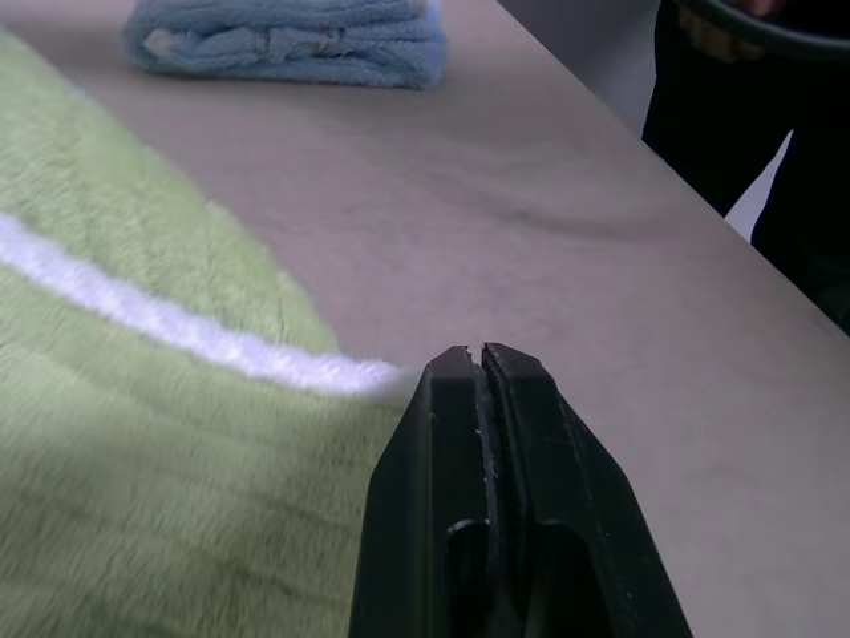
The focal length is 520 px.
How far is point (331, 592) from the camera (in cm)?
7.5
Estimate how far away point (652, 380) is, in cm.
14.0
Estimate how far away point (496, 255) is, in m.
0.17
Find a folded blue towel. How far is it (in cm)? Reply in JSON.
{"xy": [291, 39], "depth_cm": 24.6}
